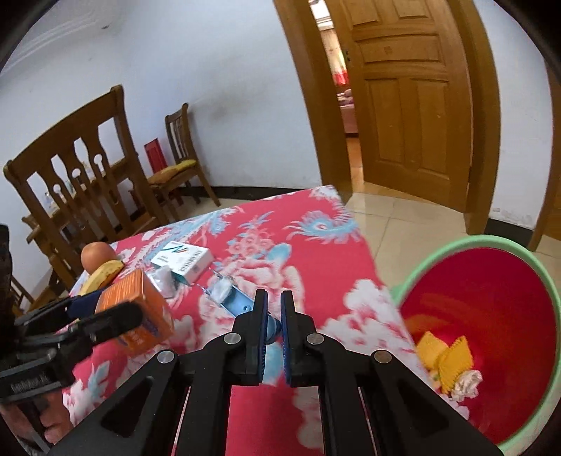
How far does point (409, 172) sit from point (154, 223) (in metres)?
1.420

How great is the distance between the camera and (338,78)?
2.646m

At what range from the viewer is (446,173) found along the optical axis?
937 mm

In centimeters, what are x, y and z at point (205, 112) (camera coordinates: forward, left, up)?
(136.6, 52.2, 95.5)

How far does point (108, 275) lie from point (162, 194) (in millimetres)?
1370

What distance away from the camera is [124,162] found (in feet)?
3.199

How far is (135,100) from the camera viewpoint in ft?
5.433

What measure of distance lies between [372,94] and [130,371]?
1.566 meters

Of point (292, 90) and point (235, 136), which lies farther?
point (235, 136)

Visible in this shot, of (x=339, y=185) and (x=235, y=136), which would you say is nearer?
(x=339, y=185)

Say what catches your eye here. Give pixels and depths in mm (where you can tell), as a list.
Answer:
- half-open wooden door (410, 105): 886 mm
- crumpled tissue (466, 384)

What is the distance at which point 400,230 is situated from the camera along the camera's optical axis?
1025 mm

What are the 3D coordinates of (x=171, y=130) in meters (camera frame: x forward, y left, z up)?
(1.621, 0.938, 0.989)

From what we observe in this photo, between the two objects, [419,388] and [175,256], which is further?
[175,256]

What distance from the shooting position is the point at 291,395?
12.3cm

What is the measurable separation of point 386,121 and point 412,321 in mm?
1303

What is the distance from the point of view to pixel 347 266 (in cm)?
20.8

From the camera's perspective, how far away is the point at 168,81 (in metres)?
1.305
